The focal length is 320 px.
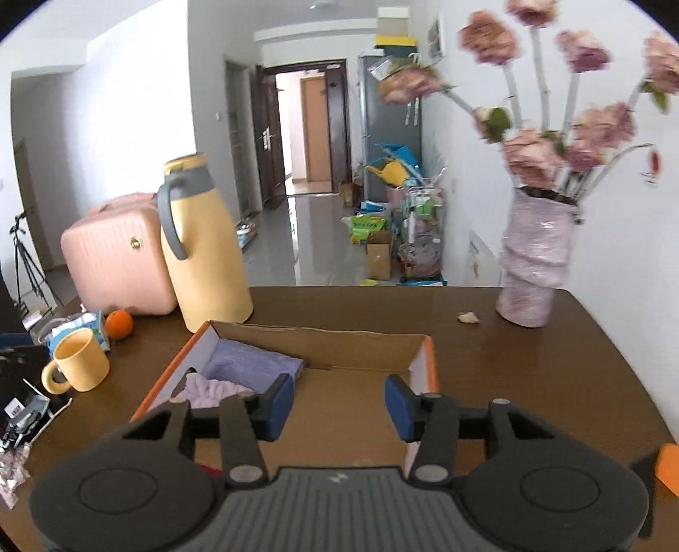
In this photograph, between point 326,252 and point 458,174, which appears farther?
point 326,252

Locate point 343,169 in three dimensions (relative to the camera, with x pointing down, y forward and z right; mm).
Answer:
(-1991, 4364, 49)

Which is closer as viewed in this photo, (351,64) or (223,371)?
(223,371)

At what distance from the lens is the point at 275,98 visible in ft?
12.494

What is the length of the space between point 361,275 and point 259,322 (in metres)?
1.876

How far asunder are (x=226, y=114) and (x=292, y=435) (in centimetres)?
350.0

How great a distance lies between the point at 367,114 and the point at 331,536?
3.094 metres

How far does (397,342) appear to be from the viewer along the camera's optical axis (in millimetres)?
422

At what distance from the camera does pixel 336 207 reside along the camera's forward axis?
4026 mm

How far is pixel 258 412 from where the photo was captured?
99 mm

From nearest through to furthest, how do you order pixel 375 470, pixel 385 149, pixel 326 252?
pixel 375 470 < pixel 385 149 < pixel 326 252

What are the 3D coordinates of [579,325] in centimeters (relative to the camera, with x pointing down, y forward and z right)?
(4.3, 50.5, 48.7)

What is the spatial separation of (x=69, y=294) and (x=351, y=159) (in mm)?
4090

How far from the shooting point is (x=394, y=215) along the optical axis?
8.135 feet

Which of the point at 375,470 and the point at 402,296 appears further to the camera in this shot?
the point at 402,296

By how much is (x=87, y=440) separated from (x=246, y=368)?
293 mm

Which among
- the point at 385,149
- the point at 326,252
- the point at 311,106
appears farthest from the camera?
the point at 311,106

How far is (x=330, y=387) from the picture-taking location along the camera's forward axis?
0.431 m

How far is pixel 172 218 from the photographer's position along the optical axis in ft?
1.313

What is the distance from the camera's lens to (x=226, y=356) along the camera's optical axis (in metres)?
0.429

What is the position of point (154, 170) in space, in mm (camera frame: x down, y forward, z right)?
(-1261, 2397, -1746)

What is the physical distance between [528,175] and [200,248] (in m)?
0.472

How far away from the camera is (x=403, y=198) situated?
7.288ft
